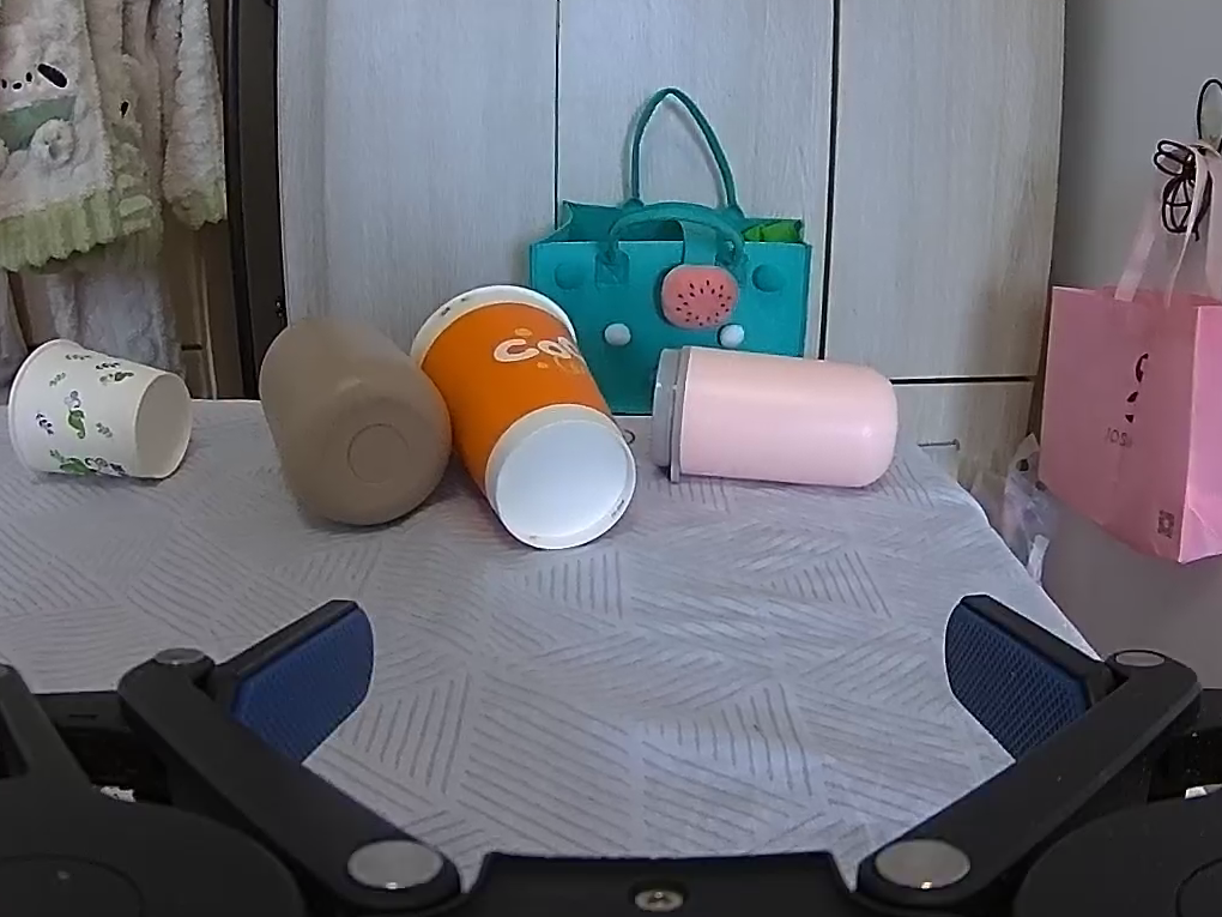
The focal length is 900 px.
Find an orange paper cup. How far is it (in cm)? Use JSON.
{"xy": [534, 432], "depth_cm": 33.8}
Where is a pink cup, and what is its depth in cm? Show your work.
Position in the image: (727, 416)
Edge pixels: (652, 413), (897, 421)
Size in the image = √((897 - 652)² + (421 - 413)²) = 245 px
Real size ≈ 11.5 cm
Depth = focal length × real size / size in the image = 900 × 11.5 / 245 = 42.2 cm
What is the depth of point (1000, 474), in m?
1.218
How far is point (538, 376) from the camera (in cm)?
36.9
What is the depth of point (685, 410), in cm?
40.5
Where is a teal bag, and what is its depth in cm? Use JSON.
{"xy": [641, 276], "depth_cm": 90.2}
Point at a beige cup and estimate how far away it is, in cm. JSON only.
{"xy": [361, 432], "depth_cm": 34.5}
